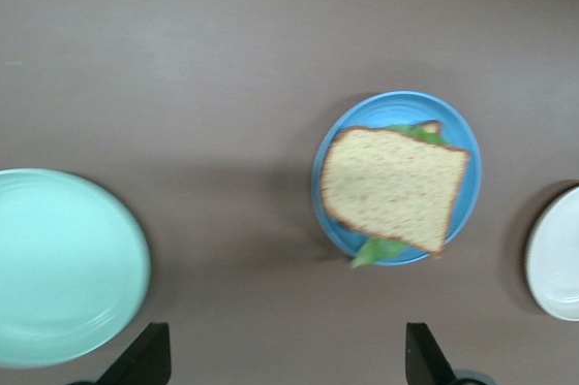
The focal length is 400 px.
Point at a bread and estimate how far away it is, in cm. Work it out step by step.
Location: (390, 185)
Endpoints: (322, 165), (453, 203)
Size in the image = √((453 - 322)² + (203 - 165)²) = 136 px
Real size ≈ 14.1 cm
Distance = focal length × real size / size in the image = 400 × 14.1 / 136 = 41.5 cm
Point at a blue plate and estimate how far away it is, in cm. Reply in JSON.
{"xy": [66, 263], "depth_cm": 40.3}
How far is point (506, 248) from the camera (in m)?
0.530
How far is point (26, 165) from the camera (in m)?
0.384
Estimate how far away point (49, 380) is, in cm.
42.7
